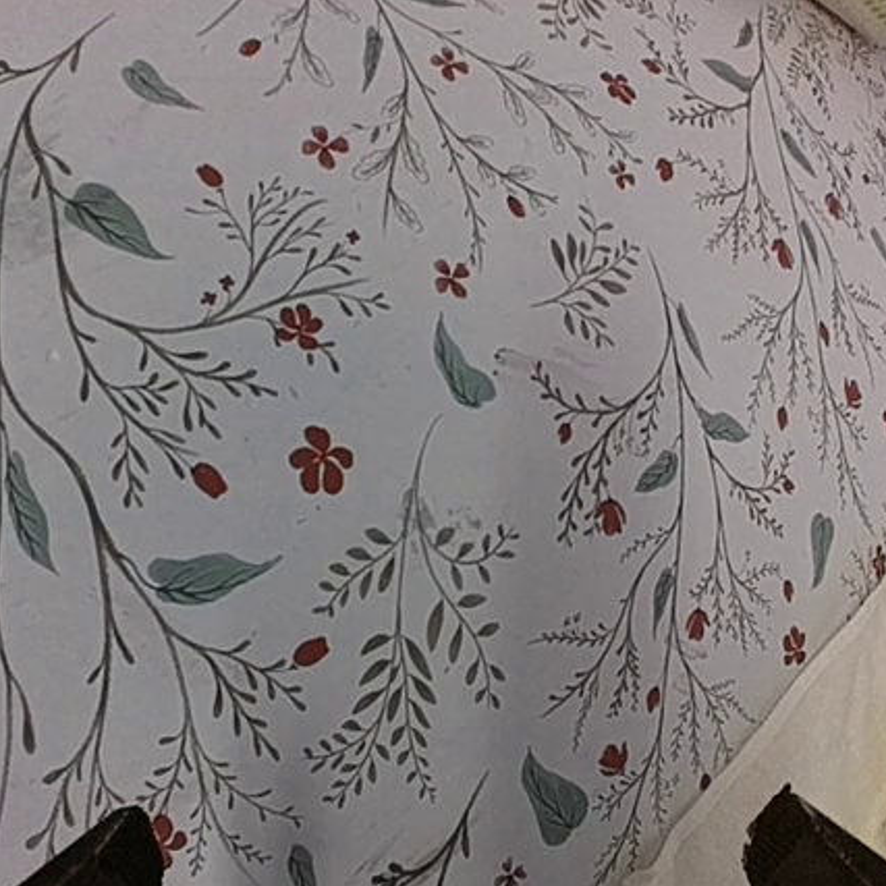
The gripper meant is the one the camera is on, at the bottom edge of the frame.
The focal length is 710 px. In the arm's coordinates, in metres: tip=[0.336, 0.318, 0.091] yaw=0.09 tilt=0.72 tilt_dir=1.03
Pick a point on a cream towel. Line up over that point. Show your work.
Cream towel: pixel (880, 733)
Spot straight below the gripper: (302, 739)
Offset right in the picture ≈ 0.266 m
Offset up in the picture ≈ -0.045 m
Picture right, in the arm's axes = (cos(yaw), sin(yaw)) = (cos(0.09), sin(0.09)) = (0.996, 0.090)
Picture up, in the arm's axes = (-sin(yaw), cos(yaw)) = (-0.090, 0.996)
Move = offset right * picture right + offset up * picture up = 0.266 * (0.996, 0.090) + (-0.045) * (-0.090, 0.996) = (0.269, -0.021) m
Target = tip + move = (0.336, 0.318) + (0.269, -0.021) = (0.605, 0.297) m
Length of the move = sqrt(0.269^2 + (-0.021)^2) = 0.270 m
Lined up to begin with (within 0.02 m)? 0.270 >= 0.02, so no
